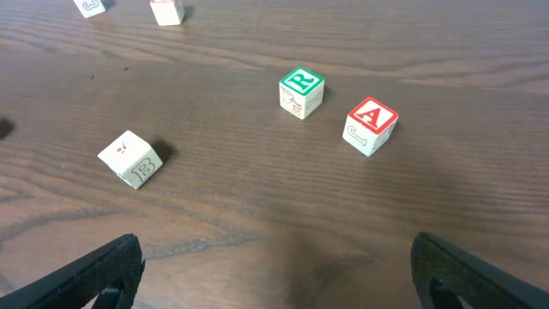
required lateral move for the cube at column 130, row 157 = left
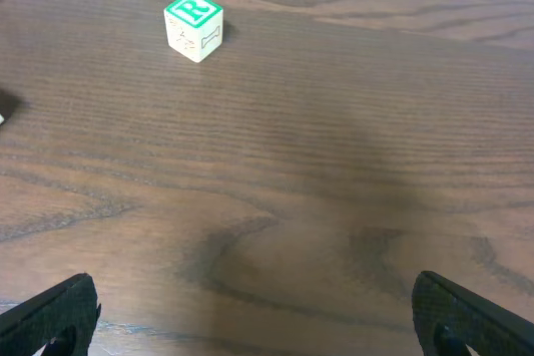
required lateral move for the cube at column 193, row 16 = left
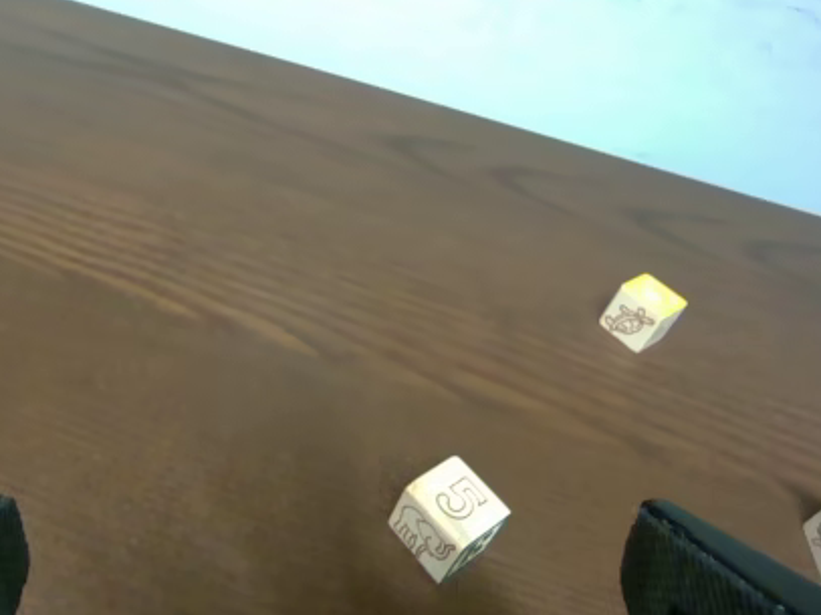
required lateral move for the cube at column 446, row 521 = right
